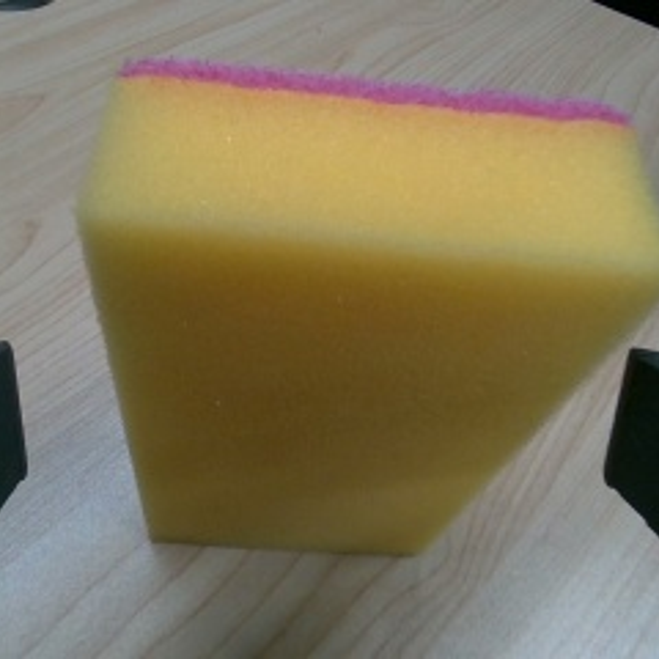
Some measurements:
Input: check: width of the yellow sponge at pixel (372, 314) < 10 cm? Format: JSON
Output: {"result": true}
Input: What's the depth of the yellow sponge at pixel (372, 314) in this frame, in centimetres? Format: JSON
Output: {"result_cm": 7.3}
